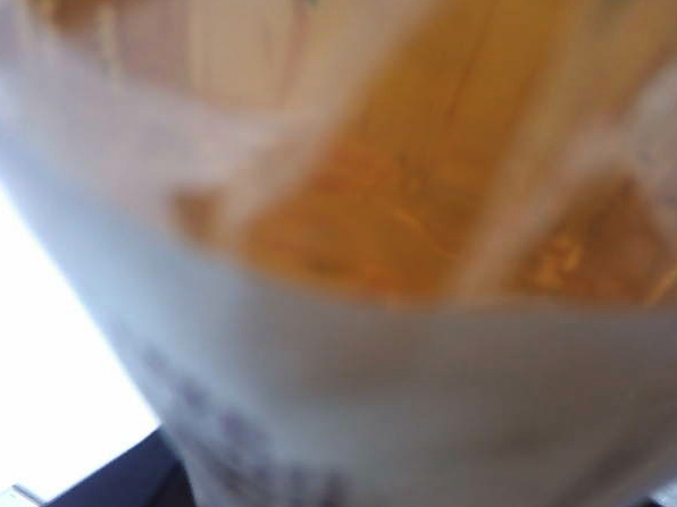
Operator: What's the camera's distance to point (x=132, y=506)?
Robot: About 7.0 cm
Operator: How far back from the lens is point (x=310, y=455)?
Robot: About 8.3 cm
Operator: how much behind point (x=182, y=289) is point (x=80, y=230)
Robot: About 3.3 cm
